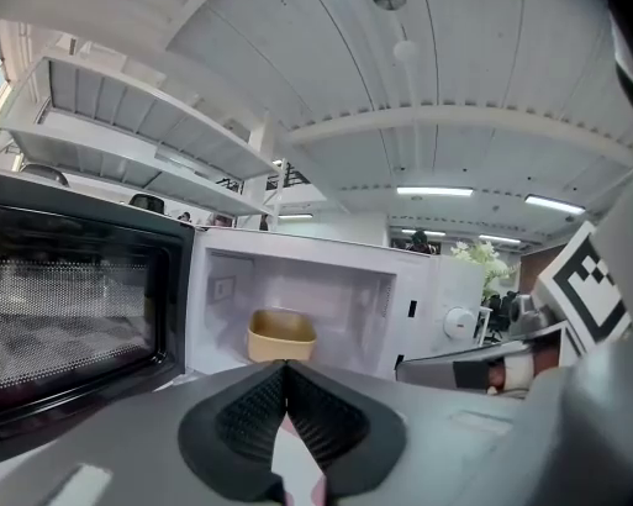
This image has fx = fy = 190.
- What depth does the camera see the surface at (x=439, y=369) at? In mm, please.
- 108 millimetres.
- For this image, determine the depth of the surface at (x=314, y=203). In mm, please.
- 4401 millimetres.
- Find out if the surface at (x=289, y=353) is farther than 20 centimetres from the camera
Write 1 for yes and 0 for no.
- 1
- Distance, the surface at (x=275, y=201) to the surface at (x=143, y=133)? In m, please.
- 1.269 metres.
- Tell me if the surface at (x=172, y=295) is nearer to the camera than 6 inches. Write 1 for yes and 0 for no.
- 0
